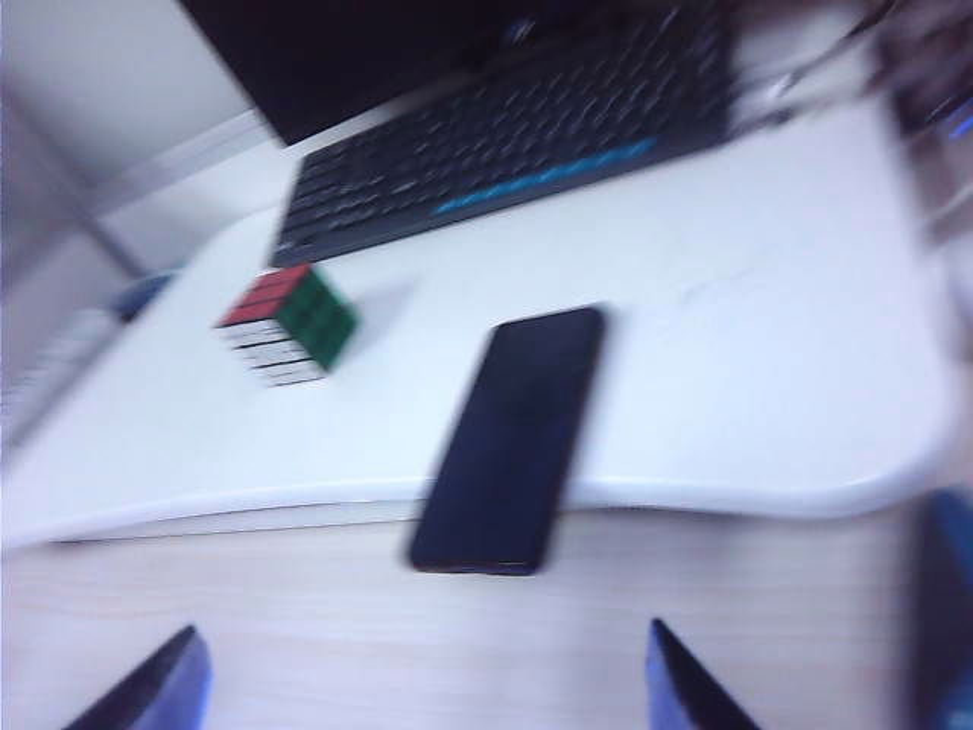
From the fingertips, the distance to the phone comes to twenty-two centimetres.
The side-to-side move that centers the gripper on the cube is thirteen centimetres left.
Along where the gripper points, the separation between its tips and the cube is thirty-three centimetres.
